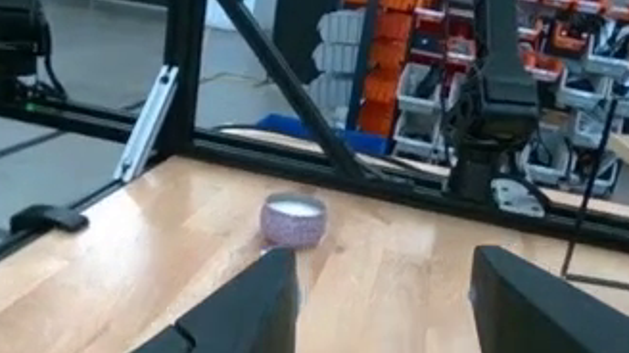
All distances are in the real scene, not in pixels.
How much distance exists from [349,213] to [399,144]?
5.420 feet

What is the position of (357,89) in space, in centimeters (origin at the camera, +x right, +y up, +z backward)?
(19.1, 38.7, -273.7)

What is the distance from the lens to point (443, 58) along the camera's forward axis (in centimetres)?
225.1

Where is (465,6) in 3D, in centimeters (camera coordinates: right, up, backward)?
(54.6, 61.7, -223.0)

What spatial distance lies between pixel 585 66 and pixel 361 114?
98.8cm

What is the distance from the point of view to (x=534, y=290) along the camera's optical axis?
8.5cm

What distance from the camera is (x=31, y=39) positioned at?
75.8cm

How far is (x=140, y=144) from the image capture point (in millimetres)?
684

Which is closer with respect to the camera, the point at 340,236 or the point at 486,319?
the point at 486,319

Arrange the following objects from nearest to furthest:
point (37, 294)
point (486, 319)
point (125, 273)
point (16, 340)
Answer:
1. point (486, 319)
2. point (16, 340)
3. point (37, 294)
4. point (125, 273)

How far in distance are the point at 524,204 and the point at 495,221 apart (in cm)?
4.6

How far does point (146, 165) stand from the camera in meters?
0.723

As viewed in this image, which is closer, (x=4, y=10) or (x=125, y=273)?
(x=125, y=273)

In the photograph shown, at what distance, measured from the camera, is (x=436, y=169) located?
849mm

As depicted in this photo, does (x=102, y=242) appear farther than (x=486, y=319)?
Yes

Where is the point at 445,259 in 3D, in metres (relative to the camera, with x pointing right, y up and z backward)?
(0.126, -0.080, -0.596)

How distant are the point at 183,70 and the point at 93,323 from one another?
1.218ft

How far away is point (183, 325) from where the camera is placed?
7.4 cm

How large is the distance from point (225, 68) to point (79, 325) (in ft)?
11.629

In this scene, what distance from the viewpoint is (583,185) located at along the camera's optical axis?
7.003 feet

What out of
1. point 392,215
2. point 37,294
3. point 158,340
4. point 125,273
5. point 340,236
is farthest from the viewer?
point 392,215

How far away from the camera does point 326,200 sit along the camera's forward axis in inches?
27.55

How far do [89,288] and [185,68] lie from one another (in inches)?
13.06
